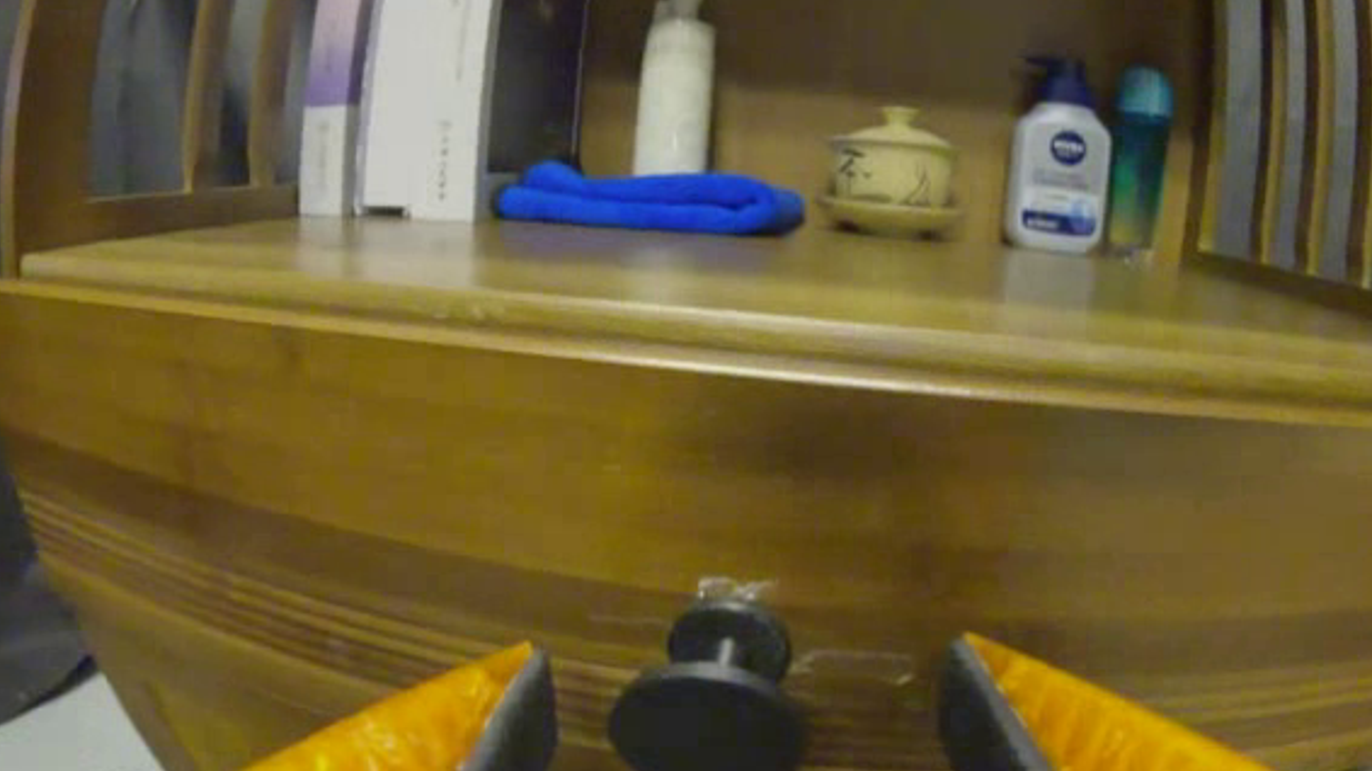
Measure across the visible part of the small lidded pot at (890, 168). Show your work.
Real size ~ 6.9 cm
Edge pixels: (831, 165), (954, 177)
Apparent size = sqrt((954 - 831)**2 + (177 - 165)**2) = 124 px
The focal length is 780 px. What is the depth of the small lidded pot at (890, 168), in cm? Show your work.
Depth = focal length * real size / apparent size = 780 * 6.9 / 124 = 43.4 cm
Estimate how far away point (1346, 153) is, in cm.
29.7
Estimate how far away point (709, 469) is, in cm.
15.9
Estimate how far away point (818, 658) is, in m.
0.167
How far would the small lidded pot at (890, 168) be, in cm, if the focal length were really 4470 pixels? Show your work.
Depth = focal length * real size / apparent size = 4470 * 6.9 / 124 = 248.7 cm
